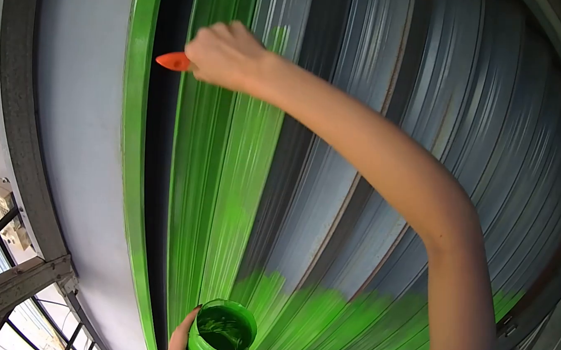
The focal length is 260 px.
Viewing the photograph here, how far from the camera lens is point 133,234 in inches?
17.06

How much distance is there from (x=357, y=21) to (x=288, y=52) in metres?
0.149

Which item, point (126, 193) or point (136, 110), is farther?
point (126, 193)

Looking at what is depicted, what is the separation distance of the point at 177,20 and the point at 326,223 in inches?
17.59

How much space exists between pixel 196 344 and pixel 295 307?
0.518 meters

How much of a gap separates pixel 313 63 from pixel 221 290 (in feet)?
1.864

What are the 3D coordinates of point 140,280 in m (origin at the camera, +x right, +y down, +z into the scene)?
(-0.328, 0.259, 0.508)

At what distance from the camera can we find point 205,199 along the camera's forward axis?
517 millimetres

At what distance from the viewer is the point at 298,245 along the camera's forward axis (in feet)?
1.813

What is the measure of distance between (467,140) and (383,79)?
0.290m

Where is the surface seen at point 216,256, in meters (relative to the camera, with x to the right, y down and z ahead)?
(-0.151, 0.199, 0.584)

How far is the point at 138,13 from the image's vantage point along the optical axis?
0.829 ft

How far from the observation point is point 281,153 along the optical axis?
0.424 m

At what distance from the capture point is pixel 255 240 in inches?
20.27

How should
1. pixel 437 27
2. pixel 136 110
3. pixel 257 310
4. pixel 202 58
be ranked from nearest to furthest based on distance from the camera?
1. pixel 202 58
2. pixel 136 110
3. pixel 437 27
4. pixel 257 310

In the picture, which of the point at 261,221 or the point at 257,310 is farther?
the point at 257,310

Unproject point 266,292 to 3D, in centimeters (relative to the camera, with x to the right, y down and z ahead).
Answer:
(-2.8, 32.2, 65.1)

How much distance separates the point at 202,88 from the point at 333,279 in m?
0.558

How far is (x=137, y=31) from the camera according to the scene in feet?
0.871

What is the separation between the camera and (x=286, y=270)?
0.588 metres

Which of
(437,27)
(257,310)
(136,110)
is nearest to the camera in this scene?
(136,110)

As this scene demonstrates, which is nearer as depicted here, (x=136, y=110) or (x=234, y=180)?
(x=136, y=110)

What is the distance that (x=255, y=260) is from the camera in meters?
0.572
